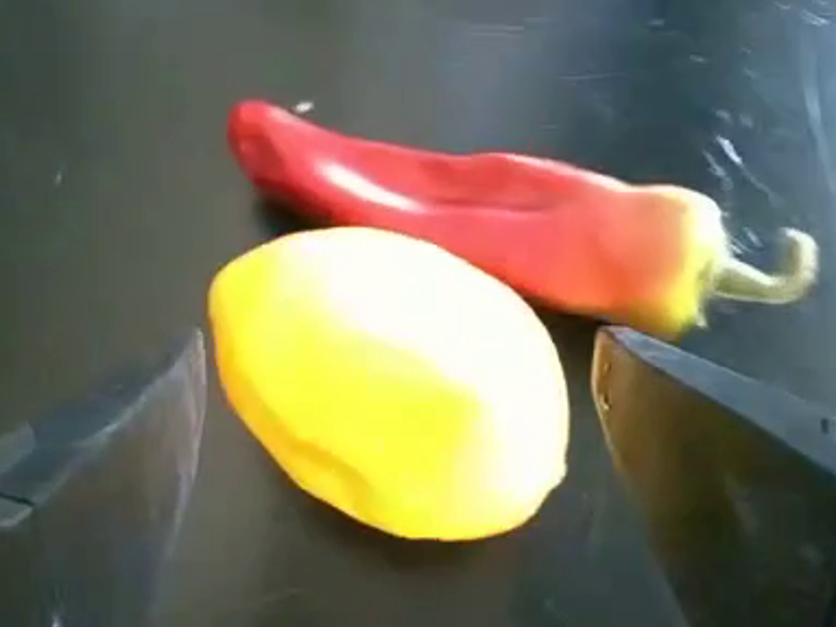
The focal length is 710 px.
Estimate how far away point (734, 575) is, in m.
0.075
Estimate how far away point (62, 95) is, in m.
0.232
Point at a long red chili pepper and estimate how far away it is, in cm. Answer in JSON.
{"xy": [509, 226], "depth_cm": 16.0}
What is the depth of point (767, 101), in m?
0.213
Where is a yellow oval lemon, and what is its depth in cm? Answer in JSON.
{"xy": [393, 379], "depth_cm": 12.7}
